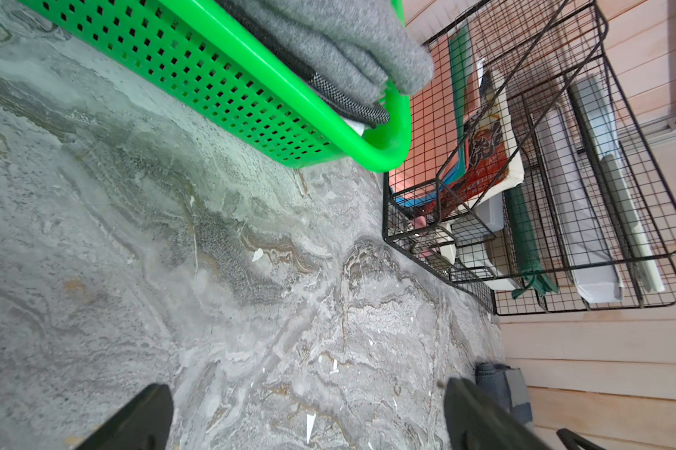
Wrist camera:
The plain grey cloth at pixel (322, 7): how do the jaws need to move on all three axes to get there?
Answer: Right 0.3 inches; up 4.5 inches; forward 4.8 inches.
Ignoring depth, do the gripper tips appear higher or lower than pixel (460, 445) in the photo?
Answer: Higher.
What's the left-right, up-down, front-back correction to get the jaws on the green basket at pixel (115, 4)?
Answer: Left 3.5 inches; up 4.5 inches; forward 4.0 inches.
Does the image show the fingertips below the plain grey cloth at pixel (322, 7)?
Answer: Yes.
